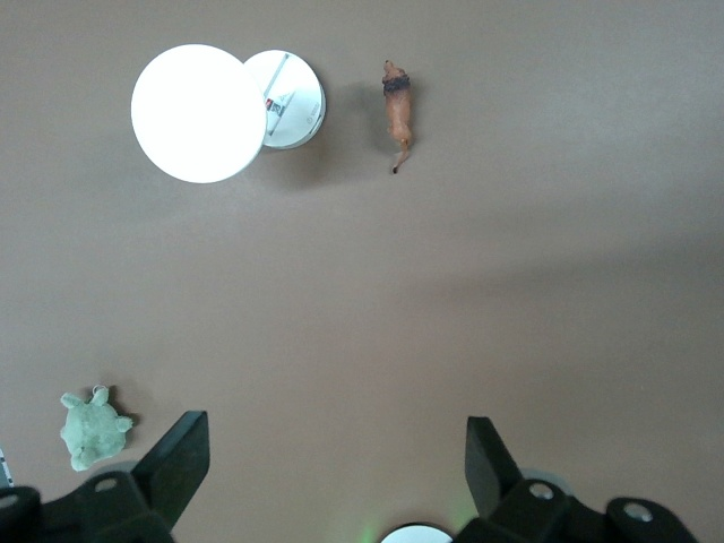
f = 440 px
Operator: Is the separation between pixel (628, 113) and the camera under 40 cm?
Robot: No.
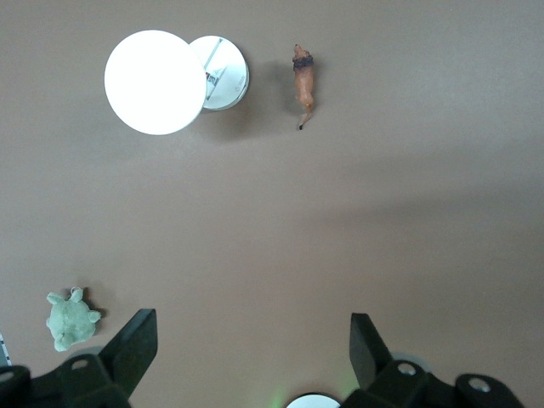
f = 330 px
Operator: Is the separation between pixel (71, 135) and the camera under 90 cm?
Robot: Yes.
